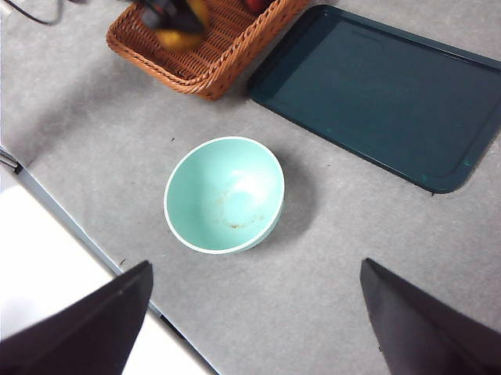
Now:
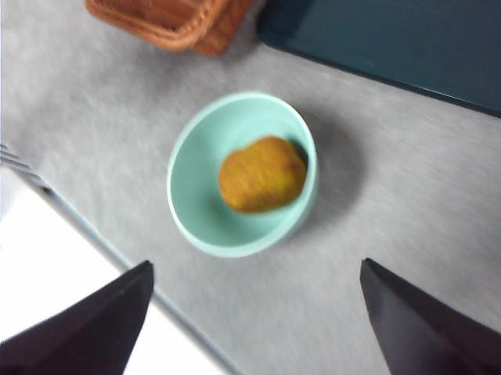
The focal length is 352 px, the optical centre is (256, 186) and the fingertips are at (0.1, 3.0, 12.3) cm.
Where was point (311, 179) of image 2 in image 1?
[278, 206]
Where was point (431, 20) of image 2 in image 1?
[375, 107]
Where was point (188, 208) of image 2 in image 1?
[177, 215]
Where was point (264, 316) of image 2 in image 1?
[224, 307]
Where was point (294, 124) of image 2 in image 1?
[271, 164]
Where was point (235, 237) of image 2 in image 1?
[211, 242]
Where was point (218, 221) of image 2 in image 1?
[198, 229]
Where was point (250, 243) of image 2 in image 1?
[223, 247]
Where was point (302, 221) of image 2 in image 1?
[266, 235]
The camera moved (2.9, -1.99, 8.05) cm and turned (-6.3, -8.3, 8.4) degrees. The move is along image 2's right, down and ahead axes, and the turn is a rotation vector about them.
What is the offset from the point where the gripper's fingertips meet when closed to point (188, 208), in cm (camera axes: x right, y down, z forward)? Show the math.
Same point in image 1: (177, 215)
Lens distortion: small
With the camera's turn undone = (177, 215) rotated by (6.3, 8.3, -8.4) degrees = (231, 183)
Parallax in x = 231 - 188 = 43 px
Pixels from centre = 231 - 256 = -25 px
Depth = (focal length * move right - pixels from centre * move ahead) / parallax = (352 * 2.9 - (-25) * 8.05) / 43 = (1020.8 - (-201.25)) / 43 = 1222.05 / 43 = 28.4 cm
Right of the camera = (x - centre x) * depth / focal length = (188 - 256) * 28.4 / 352 = -5.5 cm
Down from the camera = (y - centre y) * depth / focal length = (208 - 186) * 28.4 / 352 = 1.8 cm
Offset = (right, down, depth) - fingertips = (-5.5, 1.8, 28.4) - (0.1, 3.0, 12.3) = (-5.6, -1.2, 16.1) cm
Between the fingers? no
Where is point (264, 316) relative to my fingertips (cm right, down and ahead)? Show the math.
Same point in image 1: (224, 307)
Lens distortion: small
With the camera's turn undone = (224, 307) rotated by (6.3, 8.3, -8.4) degrees = (290, 265)
Parallax in y = 265 - 316 = -51 px
Pixels from centre = 265 - 186 = 79 px
Depth = (focal length * move down - pixels from centre * move ahead) / parallax = (352 * (-1.99) - 79 * 8.05) / (-51) = (-700.48 - 635.95) / (-51) = -1336.43 / (-51) = 26.2 cm
Right of the camera = (x - centre x) * depth / focal length = (264 - 256) * 26.2 / 352 = 0.6 cm
Down from the camera = (y - centre y) * depth / focal length = (316 - 186) * 26.2 / 352 = 9.7 cm
Offset = (right, down, depth) - fingertips = (0.6, 9.7, 26.2) - (0.1, 3.0, 12.3) = (0.5, 6.7, 13.9) cm
Between the fingers? no
